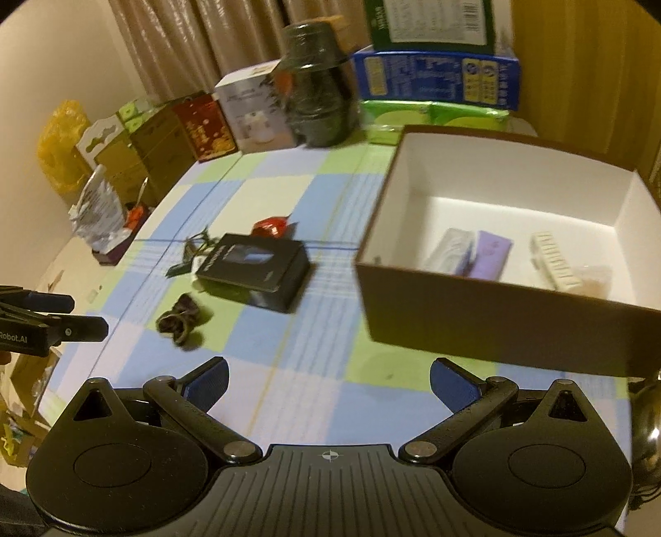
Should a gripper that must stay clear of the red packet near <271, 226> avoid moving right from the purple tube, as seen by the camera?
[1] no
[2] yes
1
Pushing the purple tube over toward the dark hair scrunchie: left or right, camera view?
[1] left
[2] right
1
